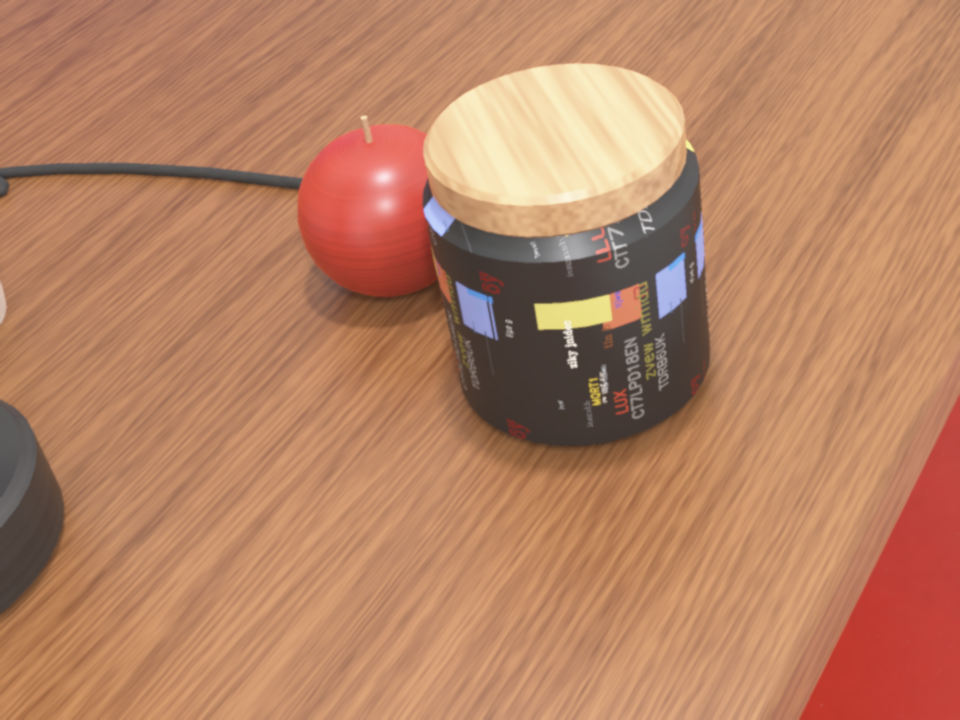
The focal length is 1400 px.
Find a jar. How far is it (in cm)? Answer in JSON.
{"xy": [570, 252], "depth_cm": 41.6}
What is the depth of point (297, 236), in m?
0.597
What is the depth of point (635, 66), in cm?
66.6
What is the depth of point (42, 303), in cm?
58.7
